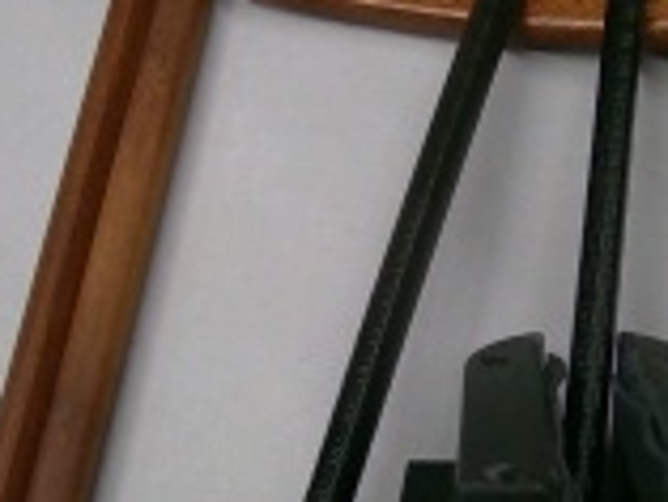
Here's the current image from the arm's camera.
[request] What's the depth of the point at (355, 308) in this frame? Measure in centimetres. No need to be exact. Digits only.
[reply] 13
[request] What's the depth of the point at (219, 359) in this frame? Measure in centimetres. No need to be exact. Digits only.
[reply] 13
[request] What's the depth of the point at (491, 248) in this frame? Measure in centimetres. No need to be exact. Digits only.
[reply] 12
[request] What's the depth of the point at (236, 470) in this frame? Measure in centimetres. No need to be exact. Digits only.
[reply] 12
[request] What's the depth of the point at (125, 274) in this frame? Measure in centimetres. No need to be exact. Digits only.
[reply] 13
